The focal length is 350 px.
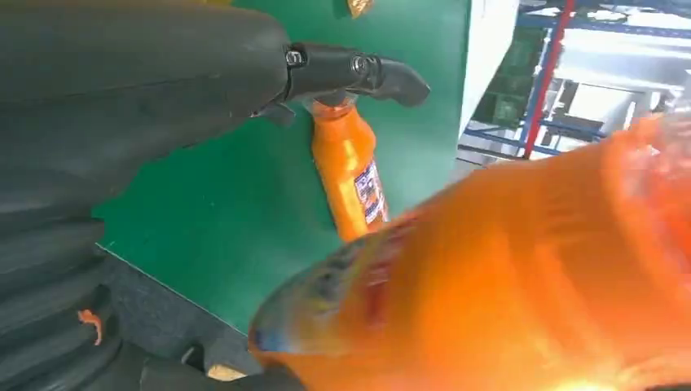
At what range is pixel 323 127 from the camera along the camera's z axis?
384 mm

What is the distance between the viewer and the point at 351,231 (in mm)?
499

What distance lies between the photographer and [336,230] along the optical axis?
55.2cm

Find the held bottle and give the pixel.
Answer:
(504, 276)

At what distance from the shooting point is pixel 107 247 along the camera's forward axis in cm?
23.2

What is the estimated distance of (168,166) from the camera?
25.7 cm
